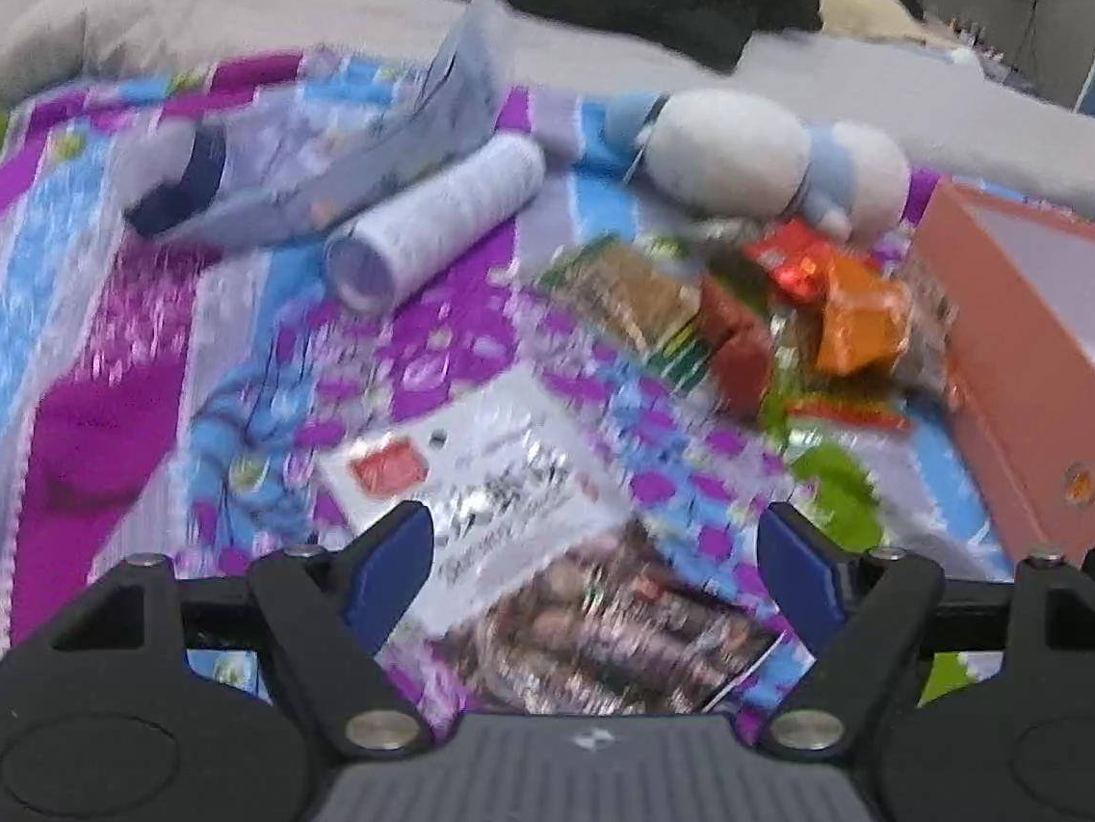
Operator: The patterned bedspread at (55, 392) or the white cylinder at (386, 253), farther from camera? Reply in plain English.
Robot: For the patterned bedspread versus the white cylinder at (386, 253), the deeper object is the white cylinder.
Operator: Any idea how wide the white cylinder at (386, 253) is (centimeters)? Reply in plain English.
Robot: A grasp on the white cylinder at (386, 253) requires a jaw opening of about 5.3 centimeters.
